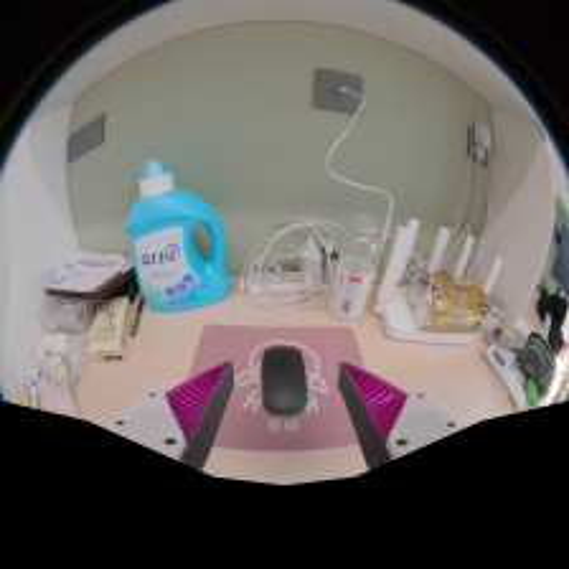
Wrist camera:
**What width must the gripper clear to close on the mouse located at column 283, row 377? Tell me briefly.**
Probably around 5.5 centimeters.

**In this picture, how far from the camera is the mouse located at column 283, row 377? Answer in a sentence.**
The depth is 26.6 centimeters.

